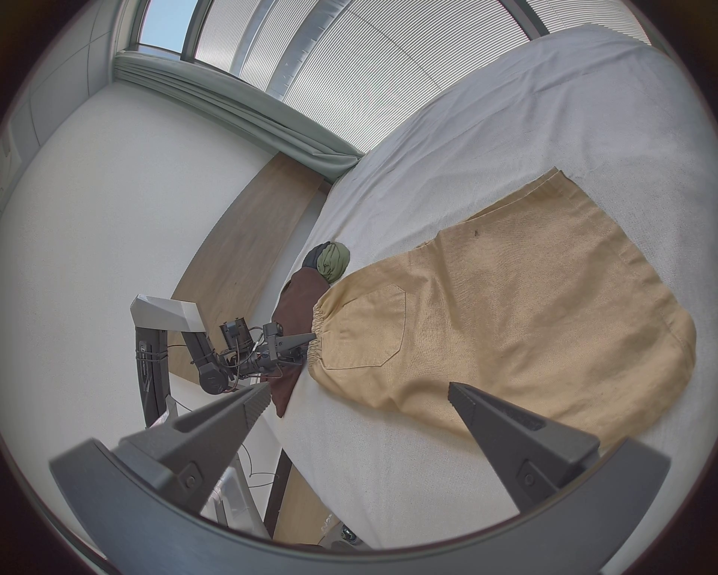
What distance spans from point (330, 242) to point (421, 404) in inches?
22.38

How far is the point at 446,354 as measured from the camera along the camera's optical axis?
17.7cm

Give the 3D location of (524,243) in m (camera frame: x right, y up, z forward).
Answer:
(0.182, 0.049, 0.169)

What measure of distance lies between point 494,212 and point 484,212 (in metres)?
0.016

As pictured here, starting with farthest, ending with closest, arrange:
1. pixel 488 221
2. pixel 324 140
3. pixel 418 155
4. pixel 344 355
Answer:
pixel 324 140
pixel 418 155
pixel 344 355
pixel 488 221

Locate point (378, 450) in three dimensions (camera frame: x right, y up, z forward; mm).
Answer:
(25, -198, 194)

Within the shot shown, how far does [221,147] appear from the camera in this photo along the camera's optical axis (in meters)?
0.947

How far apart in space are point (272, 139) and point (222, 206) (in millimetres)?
547

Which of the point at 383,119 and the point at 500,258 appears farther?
the point at 383,119

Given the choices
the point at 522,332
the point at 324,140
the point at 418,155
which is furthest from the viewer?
the point at 324,140

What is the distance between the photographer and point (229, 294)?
0.842m

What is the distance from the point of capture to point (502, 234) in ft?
0.624

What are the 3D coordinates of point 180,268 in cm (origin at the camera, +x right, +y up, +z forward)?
(-86.2, 9.4, 73.5)

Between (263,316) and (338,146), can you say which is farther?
(338,146)

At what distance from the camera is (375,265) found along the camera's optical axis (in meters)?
0.319

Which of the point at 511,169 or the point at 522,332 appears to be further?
the point at 511,169

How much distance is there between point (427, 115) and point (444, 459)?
1.029 m

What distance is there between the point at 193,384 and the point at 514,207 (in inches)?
46.33

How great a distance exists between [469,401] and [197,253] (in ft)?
3.704

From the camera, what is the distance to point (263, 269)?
0.965m

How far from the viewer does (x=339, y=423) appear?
26.4 cm

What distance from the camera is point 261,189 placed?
1.039 metres

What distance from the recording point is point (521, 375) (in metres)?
0.123
